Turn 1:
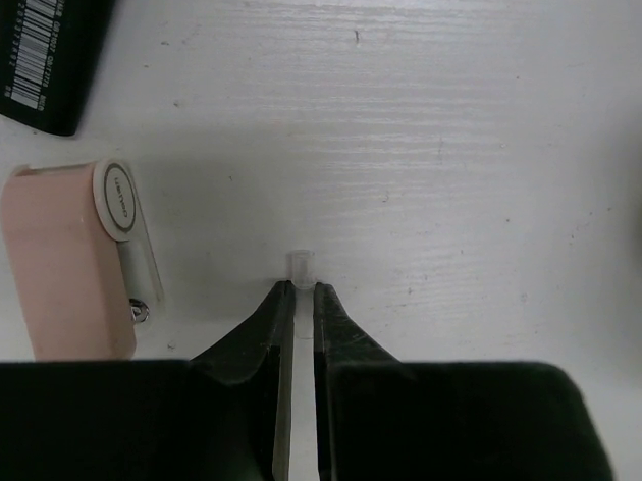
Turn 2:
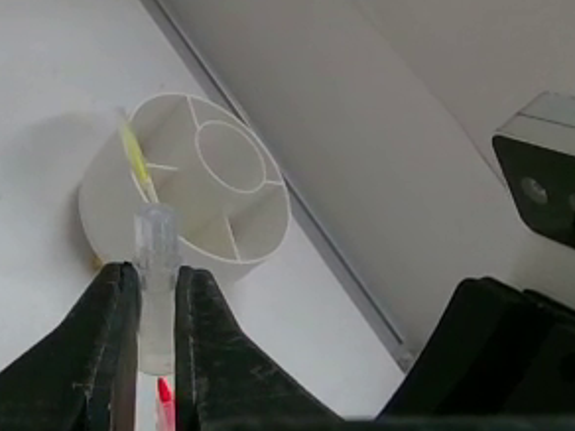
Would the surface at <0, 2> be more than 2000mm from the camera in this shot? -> Nope.
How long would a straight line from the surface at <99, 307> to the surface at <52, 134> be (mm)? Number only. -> 528
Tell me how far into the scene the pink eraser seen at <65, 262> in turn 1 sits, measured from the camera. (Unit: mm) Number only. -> 106
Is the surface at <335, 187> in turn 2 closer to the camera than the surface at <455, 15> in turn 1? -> Nope.
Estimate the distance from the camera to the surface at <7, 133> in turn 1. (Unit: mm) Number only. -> 124
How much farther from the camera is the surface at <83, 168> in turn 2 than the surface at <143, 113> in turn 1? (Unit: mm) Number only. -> 490
